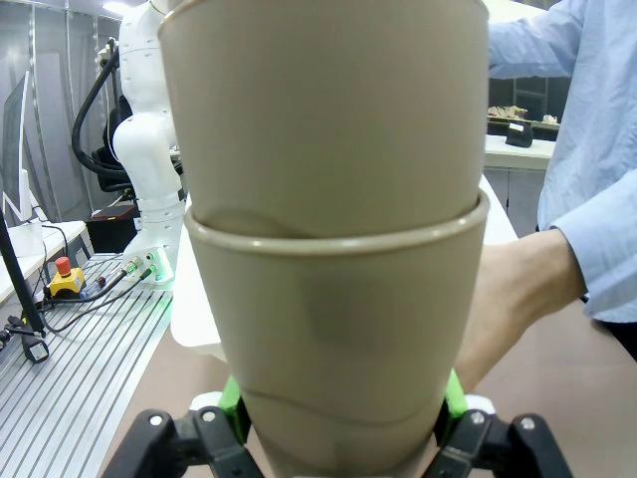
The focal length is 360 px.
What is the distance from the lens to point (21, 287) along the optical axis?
0.456m

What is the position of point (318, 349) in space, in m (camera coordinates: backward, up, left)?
(-0.070, -0.020, 0.000)

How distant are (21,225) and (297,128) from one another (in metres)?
1.059

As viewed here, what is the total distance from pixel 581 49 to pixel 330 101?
58.8 cm

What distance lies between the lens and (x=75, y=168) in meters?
3.390

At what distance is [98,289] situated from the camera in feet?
2.556

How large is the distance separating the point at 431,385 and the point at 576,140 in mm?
533

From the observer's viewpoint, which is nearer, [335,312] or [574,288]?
[335,312]

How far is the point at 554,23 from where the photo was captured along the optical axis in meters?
0.402

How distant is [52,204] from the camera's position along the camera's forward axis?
297.3cm

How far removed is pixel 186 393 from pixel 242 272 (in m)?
0.337

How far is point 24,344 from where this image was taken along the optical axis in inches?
20.73

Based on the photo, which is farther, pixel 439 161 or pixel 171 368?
pixel 171 368

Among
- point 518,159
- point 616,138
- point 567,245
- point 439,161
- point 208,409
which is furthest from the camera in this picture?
point 518,159

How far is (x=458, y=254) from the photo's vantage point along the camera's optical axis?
67mm

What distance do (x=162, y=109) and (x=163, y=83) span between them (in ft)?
0.195

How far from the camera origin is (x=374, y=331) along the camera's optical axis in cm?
6.8

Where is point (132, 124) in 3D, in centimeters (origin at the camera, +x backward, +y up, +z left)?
(-63.2, 25.1, 37.9)

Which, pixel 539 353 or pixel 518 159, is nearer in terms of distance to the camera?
pixel 539 353

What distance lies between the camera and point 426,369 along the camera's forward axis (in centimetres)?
7.9

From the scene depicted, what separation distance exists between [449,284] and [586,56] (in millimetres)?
559

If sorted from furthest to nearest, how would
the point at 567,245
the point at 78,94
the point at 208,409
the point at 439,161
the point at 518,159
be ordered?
1. the point at 78,94
2. the point at 518,159
3. the point at 567,245
4. the point at 208,409
5. the point at 439,161

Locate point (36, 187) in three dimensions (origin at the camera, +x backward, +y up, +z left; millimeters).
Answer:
(-2704, 598, 2773)
